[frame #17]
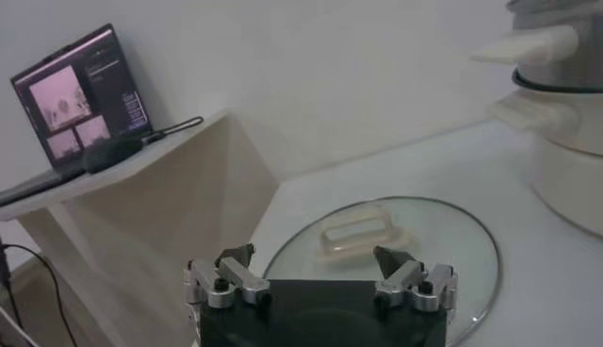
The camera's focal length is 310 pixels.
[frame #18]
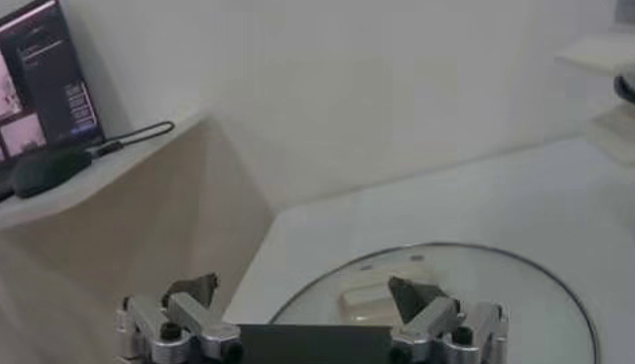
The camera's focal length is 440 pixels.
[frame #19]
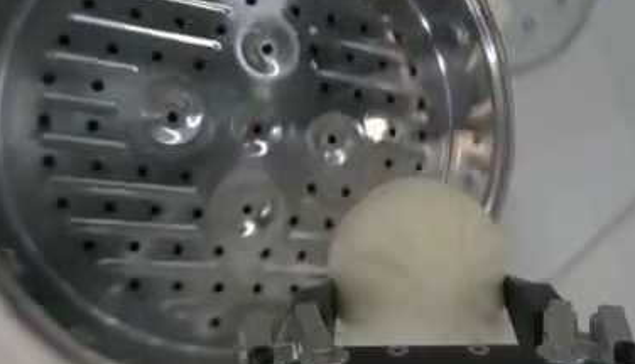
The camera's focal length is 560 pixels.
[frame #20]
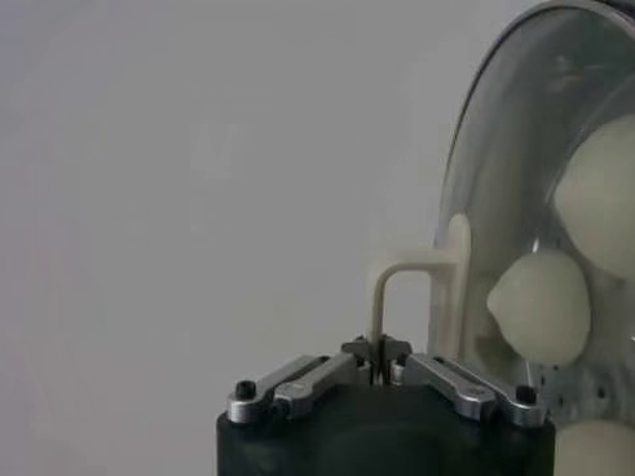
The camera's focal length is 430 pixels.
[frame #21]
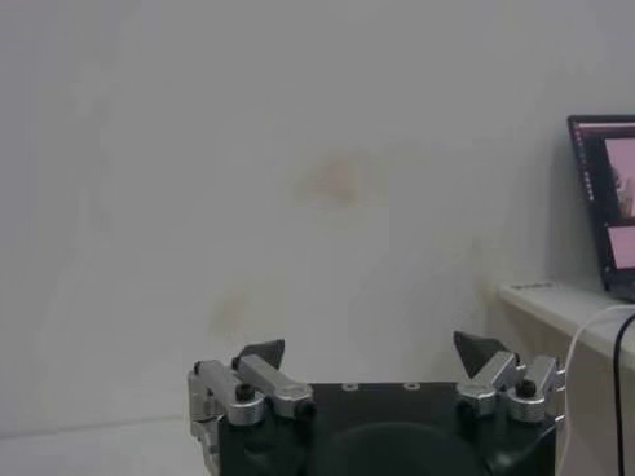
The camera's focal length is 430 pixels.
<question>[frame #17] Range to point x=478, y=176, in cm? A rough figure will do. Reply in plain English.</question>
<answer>45 cm, roughly.</answer>
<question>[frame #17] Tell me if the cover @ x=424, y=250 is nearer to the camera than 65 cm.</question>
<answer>yes</answer>
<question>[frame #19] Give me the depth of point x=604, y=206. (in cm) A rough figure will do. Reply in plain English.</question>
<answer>Maybe 63 cm.</answer>
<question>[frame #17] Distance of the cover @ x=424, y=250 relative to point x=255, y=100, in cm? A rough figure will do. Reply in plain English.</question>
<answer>My estimate is 48 cm.</answer>
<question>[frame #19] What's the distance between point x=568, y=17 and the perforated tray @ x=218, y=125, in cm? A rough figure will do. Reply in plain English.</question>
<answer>Roughly 43 cm in a straight line.</answer>
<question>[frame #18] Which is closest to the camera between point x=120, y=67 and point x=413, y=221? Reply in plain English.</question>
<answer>Point x=413, y=221 is nearer the lens.</answer>
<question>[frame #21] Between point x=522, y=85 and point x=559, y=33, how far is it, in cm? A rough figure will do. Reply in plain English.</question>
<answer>Roughly 9 cm.</answer>
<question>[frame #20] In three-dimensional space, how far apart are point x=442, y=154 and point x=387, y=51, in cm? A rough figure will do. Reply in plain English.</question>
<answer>roughly 13 cm</answer>
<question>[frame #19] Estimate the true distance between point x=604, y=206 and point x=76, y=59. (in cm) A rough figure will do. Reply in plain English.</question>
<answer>Straight line: 57 cm.</answer>
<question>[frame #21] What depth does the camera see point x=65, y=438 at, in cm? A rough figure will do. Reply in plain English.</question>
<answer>It's 57 cm away.</answer>
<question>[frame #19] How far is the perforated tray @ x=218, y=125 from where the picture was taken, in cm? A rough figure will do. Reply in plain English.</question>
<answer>36 cm, roughly.</answer>
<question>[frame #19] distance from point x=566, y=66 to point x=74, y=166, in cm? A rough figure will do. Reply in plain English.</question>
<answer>Straight line: 51 cm.</answer>
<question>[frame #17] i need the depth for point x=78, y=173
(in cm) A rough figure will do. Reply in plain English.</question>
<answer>It's roughly 53 cm from the lens.</answer>
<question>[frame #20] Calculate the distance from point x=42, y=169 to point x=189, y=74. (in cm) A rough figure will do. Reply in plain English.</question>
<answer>That's roughly 20 cm.</answer>
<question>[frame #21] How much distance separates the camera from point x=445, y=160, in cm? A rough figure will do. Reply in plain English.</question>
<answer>Maybe 59 cm.</answer>
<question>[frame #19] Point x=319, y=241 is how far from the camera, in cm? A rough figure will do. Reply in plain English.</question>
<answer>About 38 cm from the camera.</answer>
